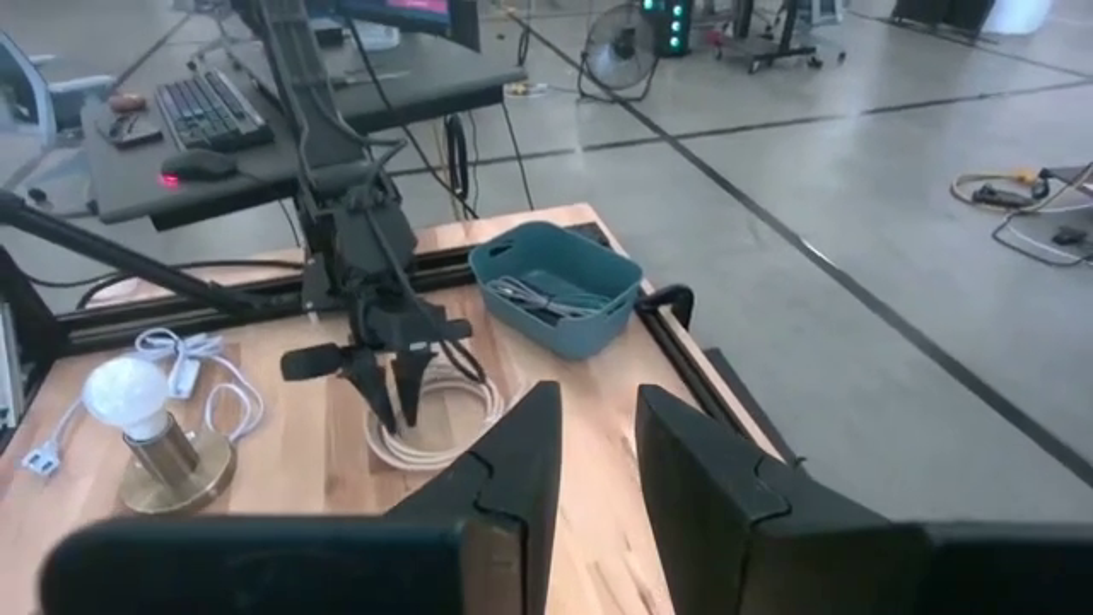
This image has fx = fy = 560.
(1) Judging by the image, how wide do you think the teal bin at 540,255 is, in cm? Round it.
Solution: 22
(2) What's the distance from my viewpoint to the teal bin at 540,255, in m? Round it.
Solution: 0.79
